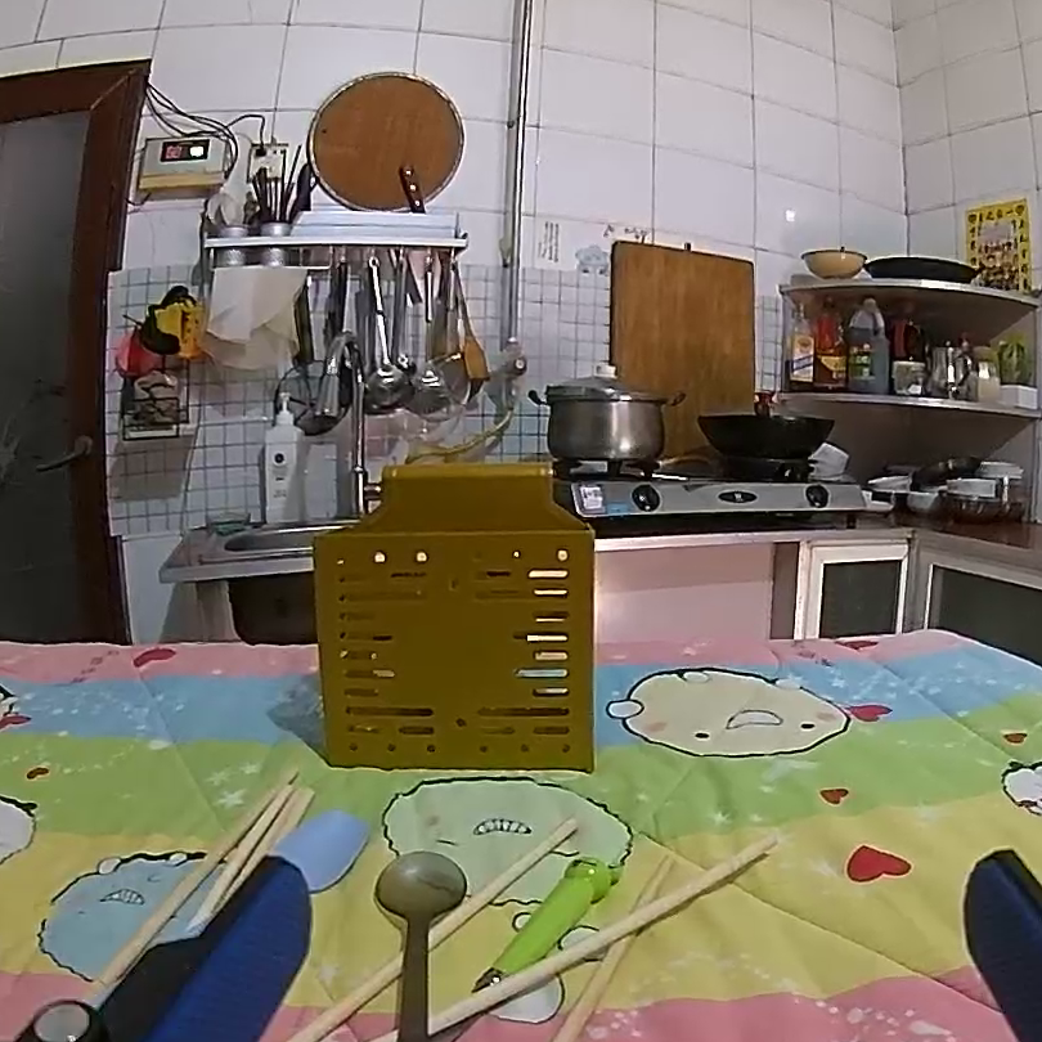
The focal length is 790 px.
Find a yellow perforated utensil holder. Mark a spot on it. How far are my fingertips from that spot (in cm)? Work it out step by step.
Where the fingertips would meet: at (640, 842), depth ≈ 12.9 cm
Yellow perforated utensil holder: at (454, 607), depth ≈ 41.1 cm
Ahead = object depth − fingertip depth = 41.1 − 12.9 = 28.2 cm
Right of the fingertips ≈ -9.5 cm
Down from the fingertips ≈ -4.5 cm
Distance = √(ahead² + right² + down²) = √(28.2² + (-9.5)² + (-4.5)²) = 30.1 cm
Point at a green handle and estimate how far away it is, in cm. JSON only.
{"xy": [591, 880], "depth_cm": 30.4}
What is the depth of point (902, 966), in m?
0.250
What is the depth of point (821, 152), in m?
2.092
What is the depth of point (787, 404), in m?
2.158
